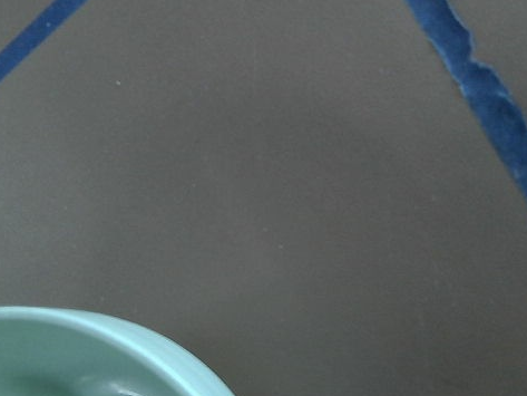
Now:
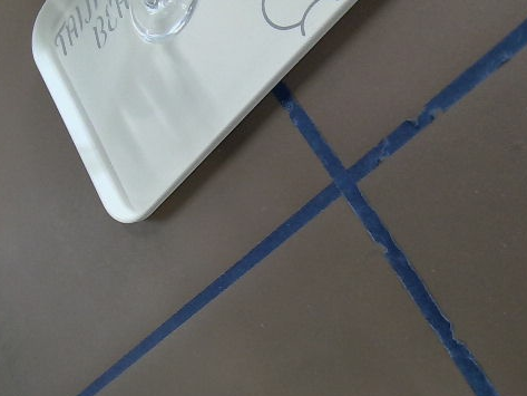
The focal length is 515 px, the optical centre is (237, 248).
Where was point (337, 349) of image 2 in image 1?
[250, 109]
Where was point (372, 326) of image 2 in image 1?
[320, 56]
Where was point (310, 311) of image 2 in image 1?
[207, 46]
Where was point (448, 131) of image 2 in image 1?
out of view
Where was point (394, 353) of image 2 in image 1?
[357, 101]
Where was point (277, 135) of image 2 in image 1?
out of view
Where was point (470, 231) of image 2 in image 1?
out of view
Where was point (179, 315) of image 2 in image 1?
out of view
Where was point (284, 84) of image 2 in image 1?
out of view
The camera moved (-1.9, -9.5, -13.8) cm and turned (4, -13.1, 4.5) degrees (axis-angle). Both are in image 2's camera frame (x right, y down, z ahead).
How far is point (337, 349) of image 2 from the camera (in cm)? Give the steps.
In image 1: (250, 109)
Lens distortion: small
Corrected for the turn = (250, 109) rotated by (-4, 13.1, -4.5) degrees = (359, 138)
Disparity in y = 138 - 349 = -211 px
Pixels from centre = 138 - 248 = -110 px
Depth = (focal length * move down - pixels from centre * move ahead) / disparity = (515 * (-9.5) - (-110) * (-13.8)) / (-211) = (-4892.5 - 1518) / (-211) = -6410.5 / (-211) = 30.4 cm
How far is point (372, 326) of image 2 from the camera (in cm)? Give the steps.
In image 1: (320, 56)
Lens distortion: small
Corrected for the turn = (320, 56) rotated by (-4, 13.1, -4.5) degrees = (429, 75)
Disparity in y = 75 - 326 = -251 px
Pixels from centre = 75 - 248 = -173 px
Depth = (focal length * move down - pixels from centre * move ahead) / disparity = (515 * (-9.5) - (-173) * (-13.8)) / (-251) = (-4892.5 - 2387.4) / (-251) = -7279.9 / (-251) = 29.0 cm
